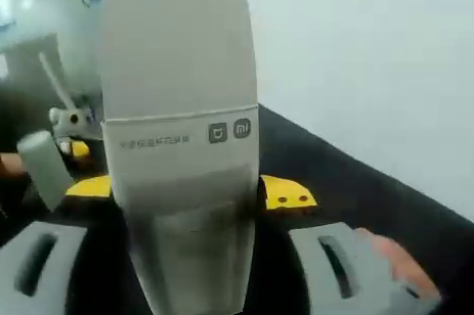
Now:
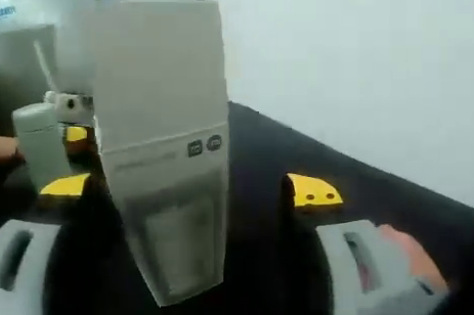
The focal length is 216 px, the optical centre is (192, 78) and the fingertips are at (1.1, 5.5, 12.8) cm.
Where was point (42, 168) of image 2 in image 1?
[51, 190]
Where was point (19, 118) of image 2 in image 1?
[24, 150]
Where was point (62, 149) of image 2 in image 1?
[67, 171]
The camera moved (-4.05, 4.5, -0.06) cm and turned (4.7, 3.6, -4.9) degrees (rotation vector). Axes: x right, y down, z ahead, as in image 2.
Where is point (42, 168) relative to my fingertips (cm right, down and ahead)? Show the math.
Same point in image 1: (51, 190)
Lens distortion: too large to triangulate
Estimated depth ~ 19.4 cm
Right of the camera ~ -17.8 cm
Down from the camera ~ 10.7 cm
From the fingertips = (right, down, depth) - fingertips = (-17.8, 10.7, 19.4) - (1.1, 5.5, 12.8) = (-18.9, 5.2, 6.6) cm
Between the fingers? no
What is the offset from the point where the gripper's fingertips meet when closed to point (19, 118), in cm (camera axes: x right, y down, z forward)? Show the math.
Same point in image 1: (24, 150)
Lens distortion: too large to triangulate
Estimated depth ~ 18.3 cm
Right of the camera ~ -19.5 cm
Down from the camera ~ 4.5 cm
From the fingertips = (right, down, depth) - fingertips = (-19.5, 4.5, 18.3) - (1.1, 5.5, 12.8) = (-20.6, -1.0, 5.5) cm
Between the fingers? no
